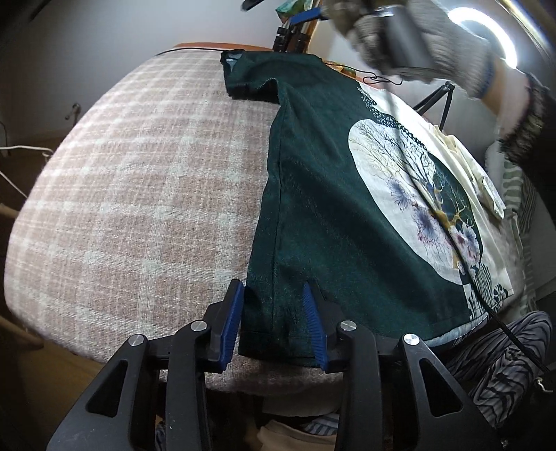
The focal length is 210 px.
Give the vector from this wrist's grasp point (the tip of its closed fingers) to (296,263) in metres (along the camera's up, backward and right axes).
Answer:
(0.013, -0.010, 0.016)

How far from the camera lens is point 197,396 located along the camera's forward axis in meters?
0.046

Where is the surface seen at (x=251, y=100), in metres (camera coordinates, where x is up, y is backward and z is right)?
(0.164, -0.232, -0.028)

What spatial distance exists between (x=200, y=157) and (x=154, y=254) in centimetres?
9.2

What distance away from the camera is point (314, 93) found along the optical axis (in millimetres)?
272

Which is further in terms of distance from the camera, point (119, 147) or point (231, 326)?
point (119, 147)

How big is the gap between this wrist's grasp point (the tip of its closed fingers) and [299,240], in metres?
0.038

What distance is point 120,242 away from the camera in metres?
0.121

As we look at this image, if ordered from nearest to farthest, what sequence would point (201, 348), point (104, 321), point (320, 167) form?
point (201, 348), point (104, 321), point (320, 167)

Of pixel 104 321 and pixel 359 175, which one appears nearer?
pixel 104 321

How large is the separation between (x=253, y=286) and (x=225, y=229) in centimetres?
4.4

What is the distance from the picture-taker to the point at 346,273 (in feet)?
0.484

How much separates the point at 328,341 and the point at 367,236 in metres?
0.109

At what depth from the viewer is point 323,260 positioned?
0.485 feet

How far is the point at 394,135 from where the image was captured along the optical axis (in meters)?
0.283

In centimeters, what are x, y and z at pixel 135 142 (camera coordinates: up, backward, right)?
(8.3, -15.9, -13.0)

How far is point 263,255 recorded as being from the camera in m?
0.140

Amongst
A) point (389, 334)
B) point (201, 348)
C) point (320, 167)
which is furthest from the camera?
point (320, 167)

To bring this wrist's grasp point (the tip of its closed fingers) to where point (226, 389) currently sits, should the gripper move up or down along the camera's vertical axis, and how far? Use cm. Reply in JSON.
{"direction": "down", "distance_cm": 6.1}

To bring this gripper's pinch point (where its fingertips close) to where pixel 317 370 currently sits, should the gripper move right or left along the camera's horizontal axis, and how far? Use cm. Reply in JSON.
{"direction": "right", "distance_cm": 2.9}

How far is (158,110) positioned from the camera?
185 mm

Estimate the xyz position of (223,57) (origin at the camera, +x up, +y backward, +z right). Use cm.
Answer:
(31.0, -28.0, -8.8)

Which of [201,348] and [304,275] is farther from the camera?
[304,275]

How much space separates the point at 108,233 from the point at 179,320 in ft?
0.266

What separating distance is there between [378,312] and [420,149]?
1.033 feet

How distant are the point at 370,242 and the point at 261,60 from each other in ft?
1.125

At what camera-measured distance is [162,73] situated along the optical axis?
22.1cm
